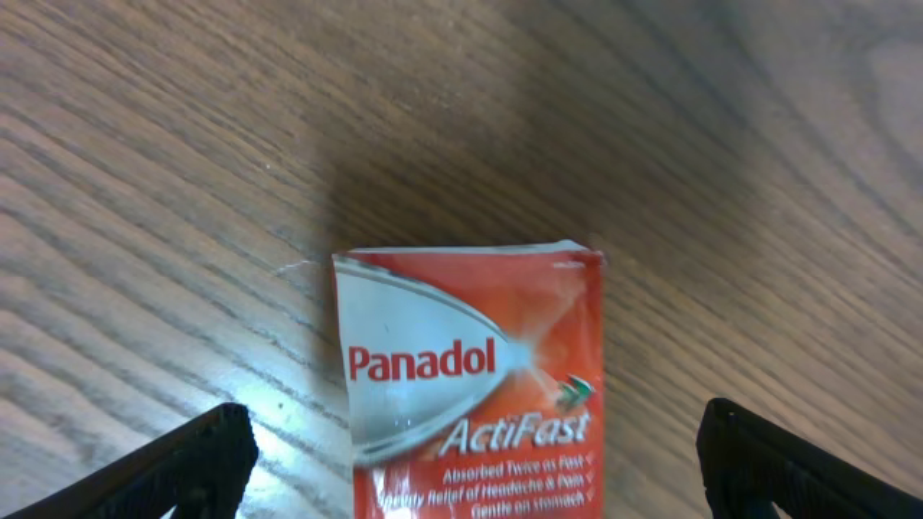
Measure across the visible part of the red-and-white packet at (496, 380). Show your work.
True size ≈ 6.7 cm
Edges: (346, 382), (603, 379)
Apparent size = √((603 − 346)² + (382 − 379)²) = 257 px
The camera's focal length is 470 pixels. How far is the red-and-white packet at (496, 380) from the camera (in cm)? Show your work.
Depth = focal length × true size / apparent size = 470 × 6.7 / 257 = 12.3 cm
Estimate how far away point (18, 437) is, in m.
0.138
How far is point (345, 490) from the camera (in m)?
0.151
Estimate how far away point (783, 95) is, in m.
0.165
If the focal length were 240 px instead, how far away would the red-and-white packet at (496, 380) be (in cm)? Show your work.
Depth = focal length × true size / apparent size = 240 × 6.7 / 257 = 6.3 cm
